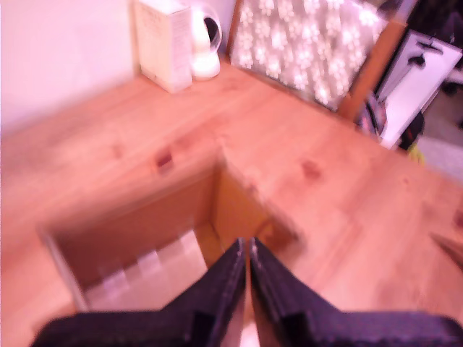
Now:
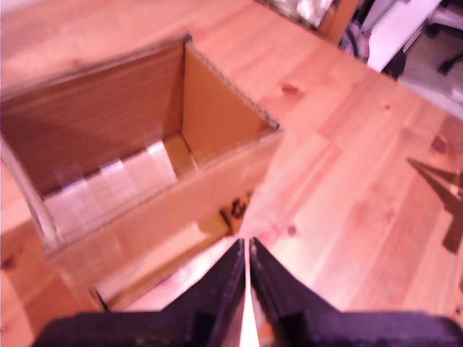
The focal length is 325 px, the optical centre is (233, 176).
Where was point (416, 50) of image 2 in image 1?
[434, 110]
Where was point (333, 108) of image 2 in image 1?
[352, 184]
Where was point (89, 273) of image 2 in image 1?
out of view
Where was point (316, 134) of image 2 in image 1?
[336, 211]
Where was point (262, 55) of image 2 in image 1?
[282, 137]
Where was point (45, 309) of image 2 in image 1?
out of view
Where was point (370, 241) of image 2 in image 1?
hidden
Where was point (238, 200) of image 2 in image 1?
hidden
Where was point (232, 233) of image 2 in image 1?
hidden
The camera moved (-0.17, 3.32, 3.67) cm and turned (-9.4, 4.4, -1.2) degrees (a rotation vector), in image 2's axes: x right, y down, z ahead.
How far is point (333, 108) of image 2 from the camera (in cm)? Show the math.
In image 1: (352, 184)
Lens distortion: small
With the camera's turn undone = (352, 184) rotated by (9.4, -4.4, 1.2) degrees = (326, 133)
Parallax in y = 133 − 108 = 25 px
Pixels from centre = 133 − 176 = -43 px
Depth = (focal length × move down − pixels from centre × move ahead) ÷ parallax = (325 × 3.32 − (-43) × 3.67) ÷ 25 = (1079 − (-157.81)) ÷ 25 = 1236.81 ÷ 25 = 49.5 cm
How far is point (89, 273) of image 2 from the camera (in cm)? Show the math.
In image 1: out of view, so can't triangulate
Depth ≈ 18.1 cm
